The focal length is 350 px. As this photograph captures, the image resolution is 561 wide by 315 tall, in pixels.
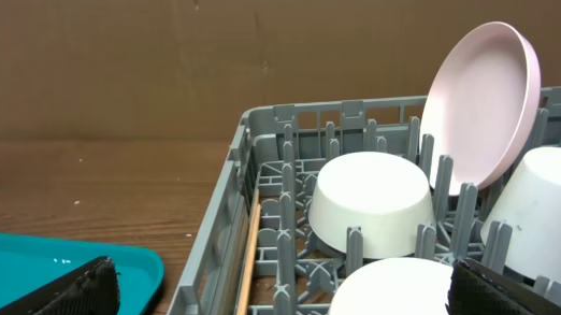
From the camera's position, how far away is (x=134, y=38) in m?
0.607

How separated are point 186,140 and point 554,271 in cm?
58.0

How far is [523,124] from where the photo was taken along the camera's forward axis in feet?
0.932

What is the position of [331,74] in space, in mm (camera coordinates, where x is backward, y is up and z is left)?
(-580, 139, -85)

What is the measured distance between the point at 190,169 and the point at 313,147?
8.04 inches

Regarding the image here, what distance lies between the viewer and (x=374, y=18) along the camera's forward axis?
0.532 m

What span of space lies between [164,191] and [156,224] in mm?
78

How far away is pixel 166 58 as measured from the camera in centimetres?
61.4

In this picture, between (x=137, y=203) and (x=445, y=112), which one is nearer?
(x=445, y=112)

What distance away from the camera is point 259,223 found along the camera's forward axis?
400 mm

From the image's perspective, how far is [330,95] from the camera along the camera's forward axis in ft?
1.951

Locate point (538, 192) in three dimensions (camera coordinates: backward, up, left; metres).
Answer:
(-0.247, -0.025, -0.185)

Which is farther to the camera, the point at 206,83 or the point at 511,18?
the point at 206,83

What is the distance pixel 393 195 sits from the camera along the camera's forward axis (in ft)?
0.964

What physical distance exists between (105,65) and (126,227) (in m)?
0.353

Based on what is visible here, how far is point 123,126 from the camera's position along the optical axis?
2.267 ft

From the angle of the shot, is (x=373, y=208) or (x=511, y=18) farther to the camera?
(x=511, y=18)

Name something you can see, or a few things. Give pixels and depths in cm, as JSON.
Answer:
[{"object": "chopsticks", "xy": [246, 269], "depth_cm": 31.7}]
